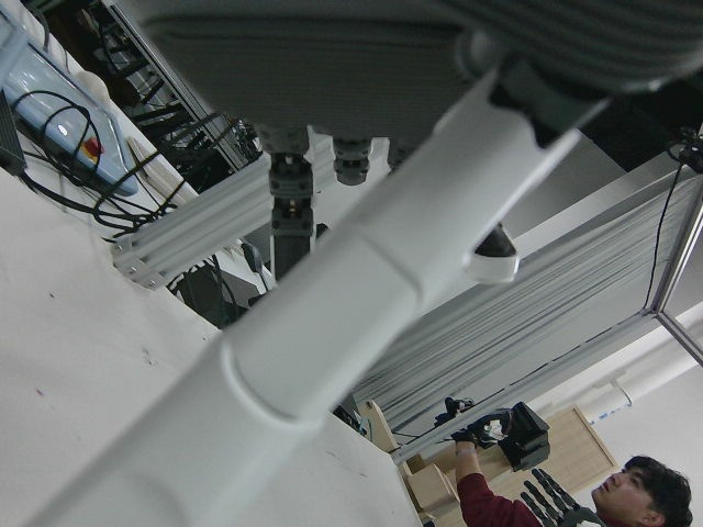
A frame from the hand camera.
Prompt: Could you estimate how much farther the point at (209, 192) is from the camera than the point at (230, 432) (cm)?
Response: ~48.9 cm.

Prompt: Who's farther from the camera here, the point at (105, 305) or the point at (110, 242)?
Response: The point at (110, 242).

Prompt: Which of these is closer to the viewer: the point at (18, 231) or the point at (470, 224)?
Response: The point at (470, 224).

Prompt: Tell me the distance from the viewpoint to the point at (29, 96). (in cm)
Response: ~67.0 cm.

Prompt: Roughly how far is the point at (209, 192) from the point at (230, 432) in the actual scene (cm)?
Response: ~51.8 cm.

